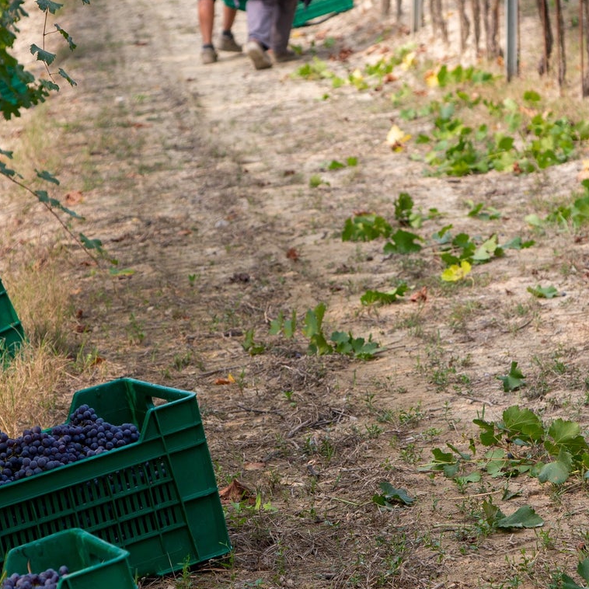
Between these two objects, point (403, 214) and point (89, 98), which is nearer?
point (403, 214)

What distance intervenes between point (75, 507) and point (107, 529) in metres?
0.15

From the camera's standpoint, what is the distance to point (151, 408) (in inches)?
244

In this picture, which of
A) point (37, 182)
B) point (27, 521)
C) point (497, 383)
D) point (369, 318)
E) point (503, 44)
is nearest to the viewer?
point (27, 521)

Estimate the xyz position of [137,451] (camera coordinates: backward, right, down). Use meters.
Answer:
(-6.19, -0.40, 0.39)

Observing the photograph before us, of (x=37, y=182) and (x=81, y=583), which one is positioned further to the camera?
(x=37, y=182)

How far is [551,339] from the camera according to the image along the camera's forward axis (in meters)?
9.57

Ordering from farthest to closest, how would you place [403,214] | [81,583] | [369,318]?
[403,214] → [369,318] → [81,583]

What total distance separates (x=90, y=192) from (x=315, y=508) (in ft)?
29.5

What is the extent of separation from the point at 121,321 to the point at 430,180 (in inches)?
173

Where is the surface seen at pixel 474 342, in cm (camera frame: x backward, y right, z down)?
(-973, 71, 19)

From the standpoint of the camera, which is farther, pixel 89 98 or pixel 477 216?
pixel 89 98

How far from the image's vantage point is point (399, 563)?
6.40 meters

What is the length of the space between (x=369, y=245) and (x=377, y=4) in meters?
16.9

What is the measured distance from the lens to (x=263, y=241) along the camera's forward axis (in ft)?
43.3

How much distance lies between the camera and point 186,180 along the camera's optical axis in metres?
16.2

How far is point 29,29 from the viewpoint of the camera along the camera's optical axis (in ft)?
107

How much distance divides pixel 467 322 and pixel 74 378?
5.78 ft

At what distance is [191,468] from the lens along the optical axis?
6336 millimetres

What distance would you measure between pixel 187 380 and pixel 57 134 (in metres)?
10.6

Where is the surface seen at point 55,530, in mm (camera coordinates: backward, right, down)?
(-6051, -589, 581)

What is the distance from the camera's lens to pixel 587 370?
28.9 ft

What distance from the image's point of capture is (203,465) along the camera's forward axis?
6.36 meters
